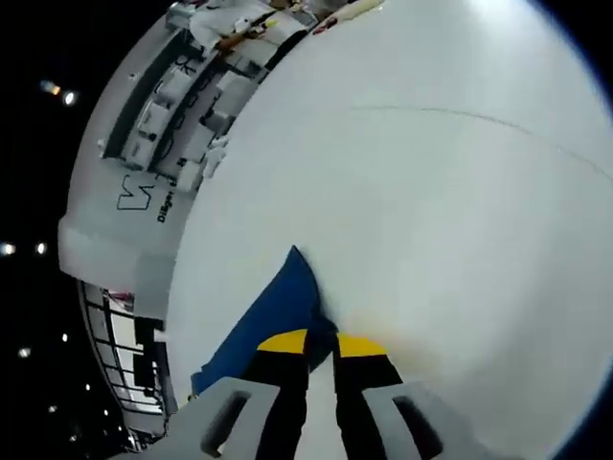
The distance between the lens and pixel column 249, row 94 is 1344 millimeters.
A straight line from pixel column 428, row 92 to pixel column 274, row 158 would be 241 millimeters long.
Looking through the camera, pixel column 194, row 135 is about 1595 millimeters away.
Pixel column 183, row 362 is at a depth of 482 millimeters.
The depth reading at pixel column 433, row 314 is 99 millimeters.
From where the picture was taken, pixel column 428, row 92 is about 131 millimeters away.
